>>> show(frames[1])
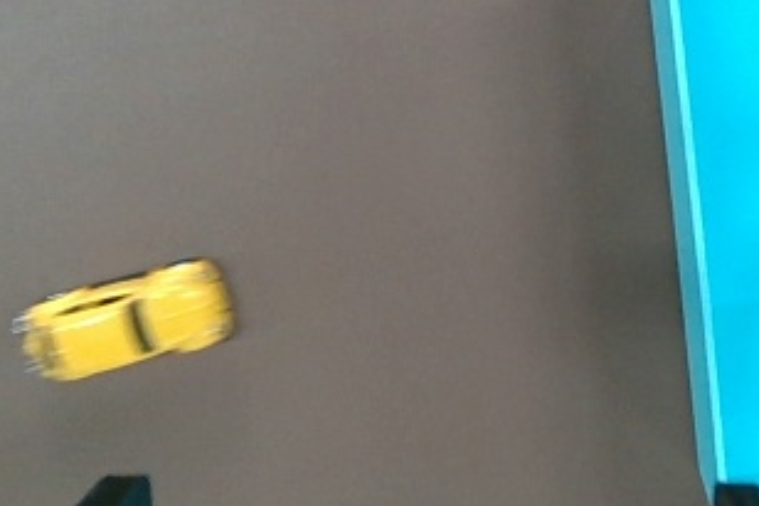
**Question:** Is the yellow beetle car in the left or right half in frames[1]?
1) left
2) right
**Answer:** 1

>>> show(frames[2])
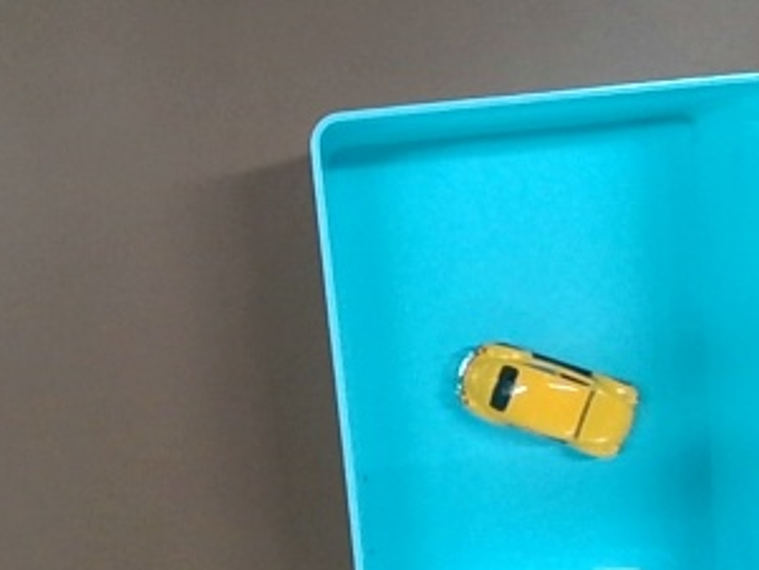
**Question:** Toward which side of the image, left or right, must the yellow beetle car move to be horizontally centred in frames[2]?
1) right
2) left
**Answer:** 2

